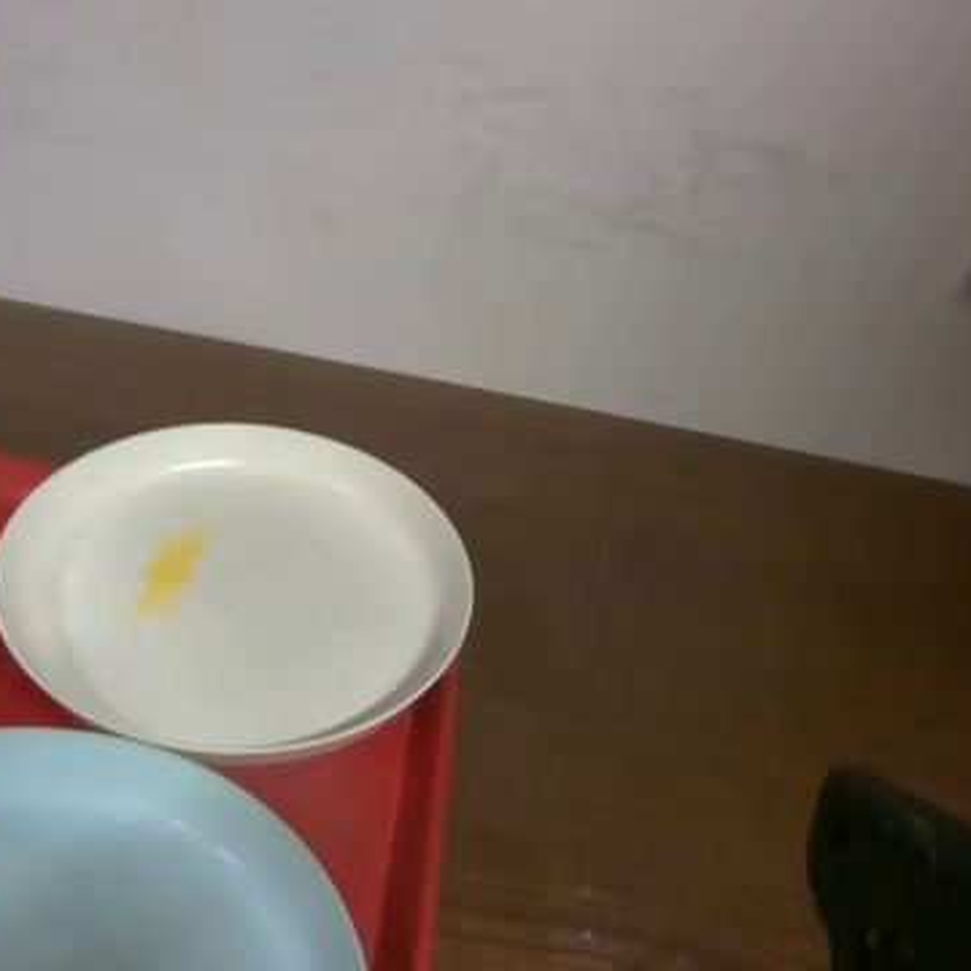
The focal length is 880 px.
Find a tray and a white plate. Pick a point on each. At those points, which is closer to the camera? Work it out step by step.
Tray: pixel (357, 797), depth ~ 29.5 cm
White plate: pixel (230, 589), depth ~ 36.3 cm
Depths: 29.5 < 36.3
Closer: tray
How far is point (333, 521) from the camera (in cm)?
40.8
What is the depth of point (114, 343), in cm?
58.9
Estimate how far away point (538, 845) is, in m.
0.294
